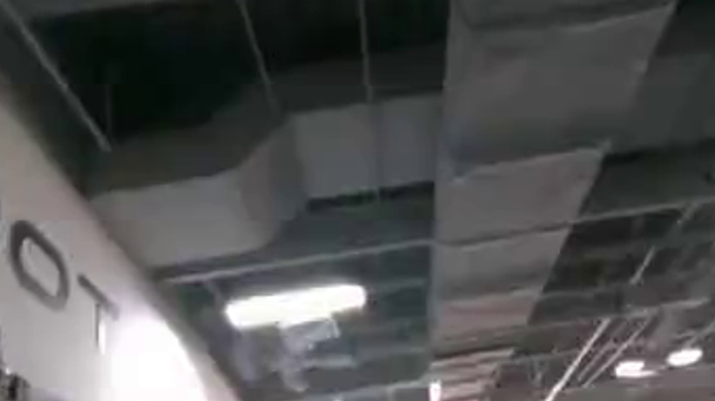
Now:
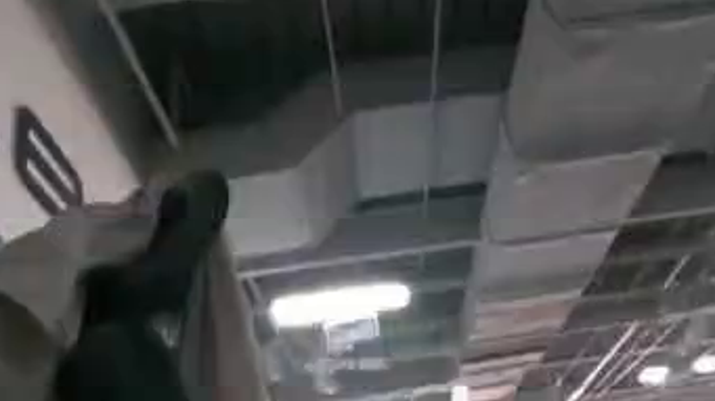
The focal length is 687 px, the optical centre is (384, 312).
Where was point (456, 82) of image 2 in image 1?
[395, 84]
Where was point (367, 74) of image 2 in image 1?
[305, 76]
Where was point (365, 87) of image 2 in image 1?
[303, 89]
